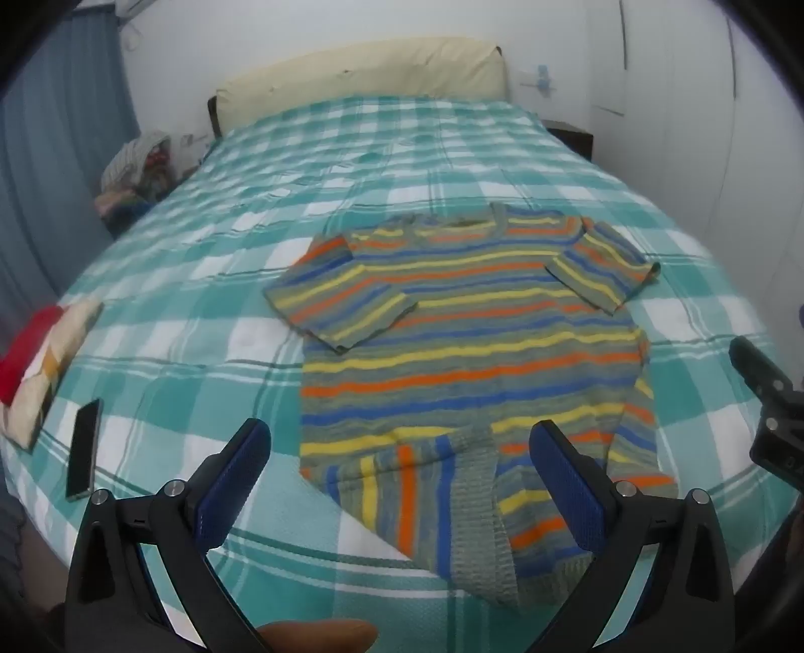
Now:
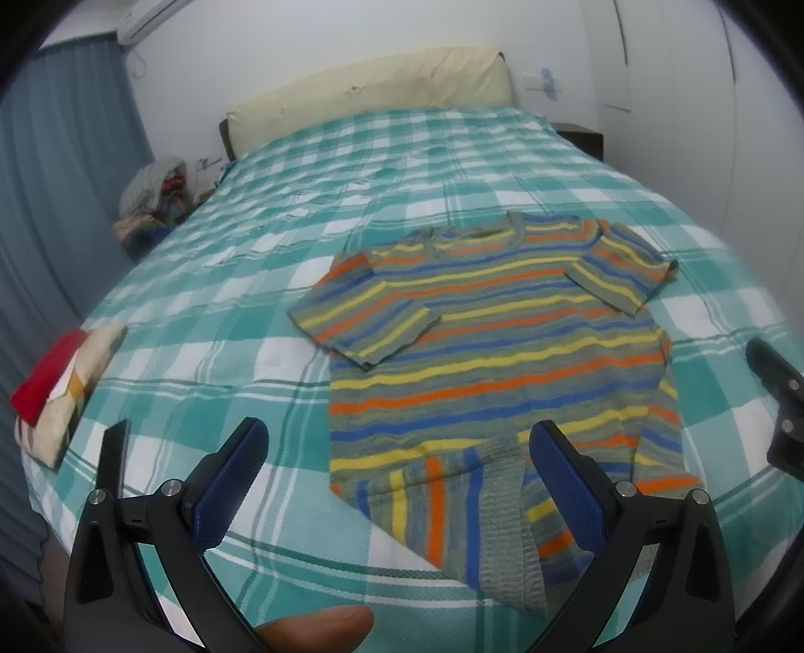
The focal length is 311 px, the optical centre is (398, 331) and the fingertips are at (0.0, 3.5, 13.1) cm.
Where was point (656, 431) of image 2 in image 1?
[631, 429]
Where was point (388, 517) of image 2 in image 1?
[358, 503]
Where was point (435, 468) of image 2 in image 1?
[407, 456]
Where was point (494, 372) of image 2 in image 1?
[469, 362]
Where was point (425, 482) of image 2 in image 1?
[397, 469]
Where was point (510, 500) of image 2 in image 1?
[483, 491]
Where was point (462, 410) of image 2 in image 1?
[434, 397]
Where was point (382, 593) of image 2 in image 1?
[353, 582]
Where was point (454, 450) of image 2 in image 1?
[426, 438]
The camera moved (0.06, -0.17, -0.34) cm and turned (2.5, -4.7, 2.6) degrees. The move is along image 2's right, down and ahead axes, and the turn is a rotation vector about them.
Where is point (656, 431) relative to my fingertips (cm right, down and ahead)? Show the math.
Same point in image 1: (631, 429)
Lens distortion: too large to triangulate
Estimated depth ≈ 17.8 cm
Right of the camera ≈ 21.1 cm
Down from the camera ≈ 8.1 cm
Offset = (right, down, depth) - fingertips = (21.1, 8.1, 17.8) - (0.0, 3.5, 13.1) = (21.1, 4.6, 4.7) cm
Between the fingers? no
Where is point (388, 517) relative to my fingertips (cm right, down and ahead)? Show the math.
Same point in image 1: (358, 503)
Lens distortion: too large to triangulate
Estimated depth ≈ 19.0 cm
Right of the camera ≈ -0.7 cm
Down from the camera ≈ 13.0 cm
Offset = (right, down, depth) - fingertips = (-0.7, 13.0, 19.0) - (0.0, 3.5, 13.1) = (-0.7, 9.5, 5.9) cm
Between the fingers? no
